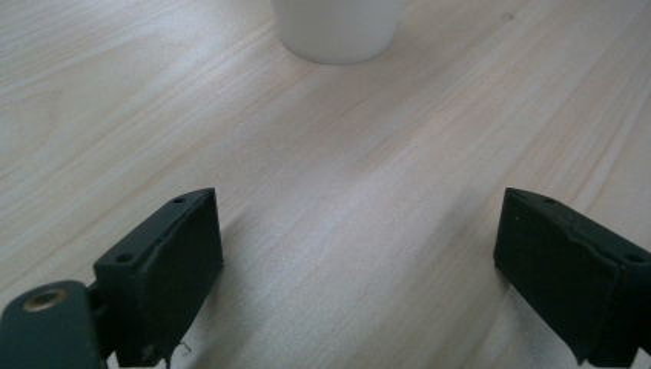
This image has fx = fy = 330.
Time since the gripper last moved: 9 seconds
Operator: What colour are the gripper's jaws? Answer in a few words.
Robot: Black
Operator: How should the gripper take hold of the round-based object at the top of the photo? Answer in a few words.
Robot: Gently, by its sides
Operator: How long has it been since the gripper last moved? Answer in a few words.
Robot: 9 seconds
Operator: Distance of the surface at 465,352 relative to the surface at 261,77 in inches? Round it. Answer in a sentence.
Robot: It comes to 5 inches.
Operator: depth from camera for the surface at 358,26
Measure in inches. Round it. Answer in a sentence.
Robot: I'd say 5 inches.
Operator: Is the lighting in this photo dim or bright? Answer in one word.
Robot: Dim
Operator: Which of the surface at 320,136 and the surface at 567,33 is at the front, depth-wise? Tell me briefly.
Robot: Closer: the surface at 320,136
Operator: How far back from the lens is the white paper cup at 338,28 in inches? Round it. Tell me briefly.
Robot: Around 5 inches.
